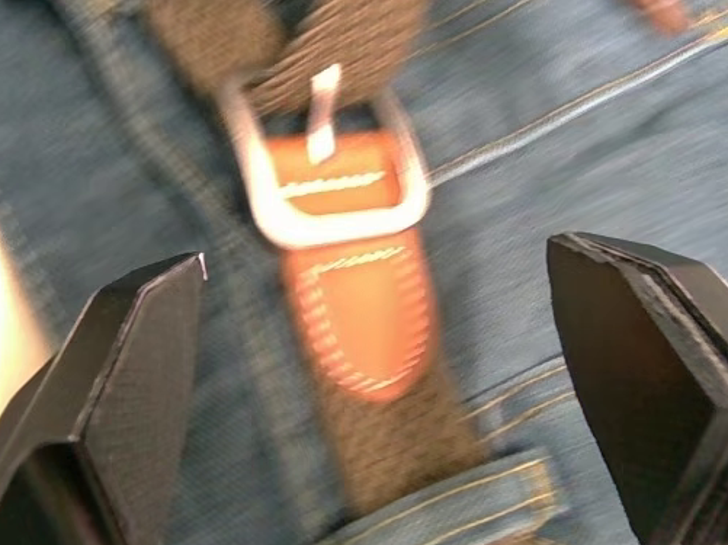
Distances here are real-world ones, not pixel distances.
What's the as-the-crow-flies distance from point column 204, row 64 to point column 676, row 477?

I get 13.0 centimeters.

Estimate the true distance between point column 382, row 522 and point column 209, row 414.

About 4.4 centimeters.

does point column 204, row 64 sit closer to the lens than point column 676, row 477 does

no

